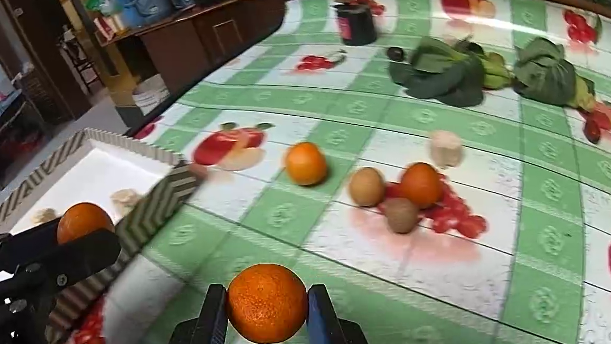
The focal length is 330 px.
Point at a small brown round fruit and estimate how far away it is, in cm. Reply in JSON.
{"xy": [365, 188], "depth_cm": 21.0}
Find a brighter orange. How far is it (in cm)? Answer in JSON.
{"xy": [268, 300], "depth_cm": 11.0}
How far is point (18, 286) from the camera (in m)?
0.093
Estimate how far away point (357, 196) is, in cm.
21.5
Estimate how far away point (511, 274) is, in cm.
15.2
